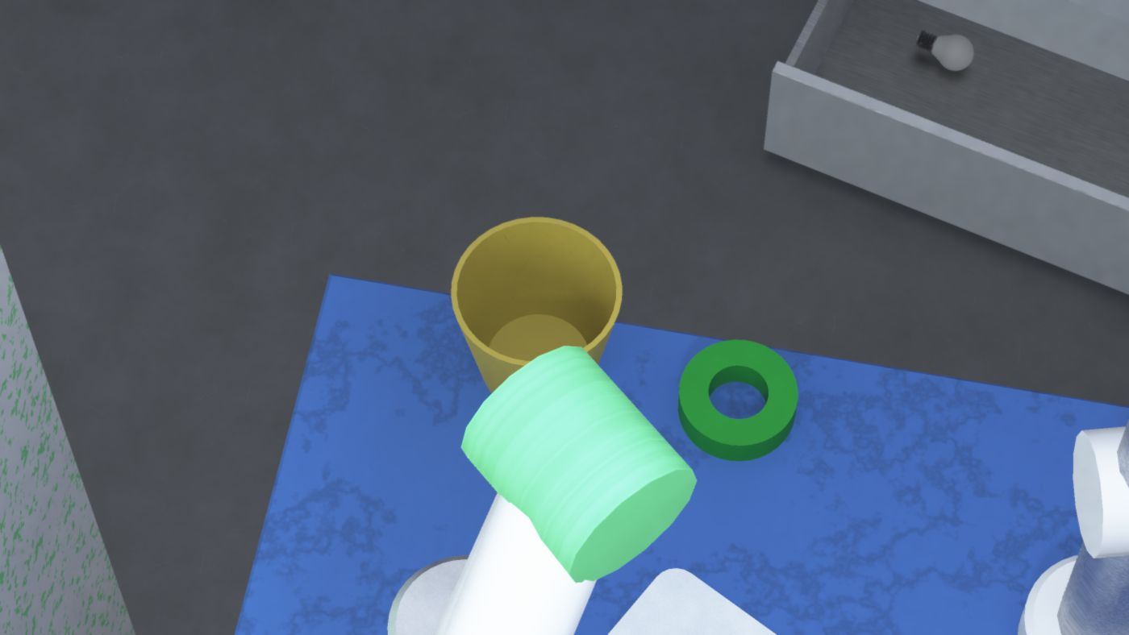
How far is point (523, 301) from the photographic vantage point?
157.8 cm

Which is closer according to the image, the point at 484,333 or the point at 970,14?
the point at 484,333

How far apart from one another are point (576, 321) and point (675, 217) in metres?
1.043

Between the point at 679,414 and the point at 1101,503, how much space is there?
314mm

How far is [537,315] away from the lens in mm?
1588

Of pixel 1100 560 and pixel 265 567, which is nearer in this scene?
pixel 1100 560

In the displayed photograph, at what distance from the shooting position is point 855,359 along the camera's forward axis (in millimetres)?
2545

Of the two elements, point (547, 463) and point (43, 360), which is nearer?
point (547, 463)

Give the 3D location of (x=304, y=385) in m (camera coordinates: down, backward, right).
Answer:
(0.037, -1.572, -0.140)

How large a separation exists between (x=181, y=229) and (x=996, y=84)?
75.3 centimetres

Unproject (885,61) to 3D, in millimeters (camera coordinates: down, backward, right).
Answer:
(-236, -2680, 295)

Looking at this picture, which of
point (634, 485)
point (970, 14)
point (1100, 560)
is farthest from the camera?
point (970, 14)

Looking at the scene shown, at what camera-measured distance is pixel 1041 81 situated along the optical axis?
2669mm

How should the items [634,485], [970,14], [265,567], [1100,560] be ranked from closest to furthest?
[634,485], [1100,560], [265,567], [970,14]

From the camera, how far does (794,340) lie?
2.554 meters

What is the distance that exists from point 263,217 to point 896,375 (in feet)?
3.743

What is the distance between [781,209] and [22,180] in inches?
27.01

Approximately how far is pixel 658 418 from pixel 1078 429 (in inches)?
8.85

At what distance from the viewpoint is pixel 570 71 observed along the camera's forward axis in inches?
105.89

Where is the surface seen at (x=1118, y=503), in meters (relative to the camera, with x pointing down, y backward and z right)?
(0.083, -1.302, 0.247)

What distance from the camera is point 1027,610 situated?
147.4 centimetres

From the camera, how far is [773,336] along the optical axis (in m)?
2.556

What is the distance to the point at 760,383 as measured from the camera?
5.119 ft
